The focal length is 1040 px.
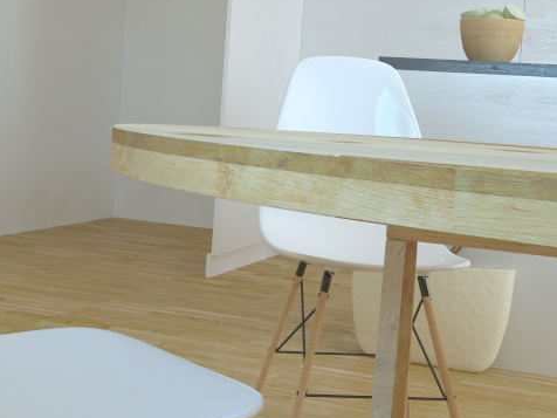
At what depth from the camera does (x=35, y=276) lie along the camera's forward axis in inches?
167

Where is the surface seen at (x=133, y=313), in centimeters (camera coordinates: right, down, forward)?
(-51, 37, 369)

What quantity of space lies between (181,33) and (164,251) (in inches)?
63.7

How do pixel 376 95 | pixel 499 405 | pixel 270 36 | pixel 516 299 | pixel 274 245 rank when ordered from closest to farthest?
pixel 274 245, pixel 376 95, pixel 499 405, pixel 516 299, pixel 270 36

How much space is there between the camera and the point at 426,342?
3228 millimetres

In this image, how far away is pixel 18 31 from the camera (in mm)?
5249

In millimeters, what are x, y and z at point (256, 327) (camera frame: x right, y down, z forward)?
(-77, 408, 3615)

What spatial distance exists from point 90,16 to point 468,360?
355cm

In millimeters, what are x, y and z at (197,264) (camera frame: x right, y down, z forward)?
(-383, 257, 4873)

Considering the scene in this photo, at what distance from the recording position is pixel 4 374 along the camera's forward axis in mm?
1165

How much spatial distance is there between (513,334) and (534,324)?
71 millimetres

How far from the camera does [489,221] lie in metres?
1.02

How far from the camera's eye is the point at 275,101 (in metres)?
5.04

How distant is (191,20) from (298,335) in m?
3.12

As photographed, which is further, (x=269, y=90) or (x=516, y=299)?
(x=269, y=90)

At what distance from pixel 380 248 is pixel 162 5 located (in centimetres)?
416

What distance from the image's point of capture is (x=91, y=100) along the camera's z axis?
238 inches

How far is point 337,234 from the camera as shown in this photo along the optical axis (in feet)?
7.98

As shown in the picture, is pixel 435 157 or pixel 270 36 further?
pixel 270 36

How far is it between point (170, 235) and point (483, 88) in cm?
286

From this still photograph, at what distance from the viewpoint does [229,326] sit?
360 cm

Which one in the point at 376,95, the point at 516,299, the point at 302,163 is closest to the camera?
the point at 302,163

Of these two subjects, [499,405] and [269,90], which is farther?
[269,90]
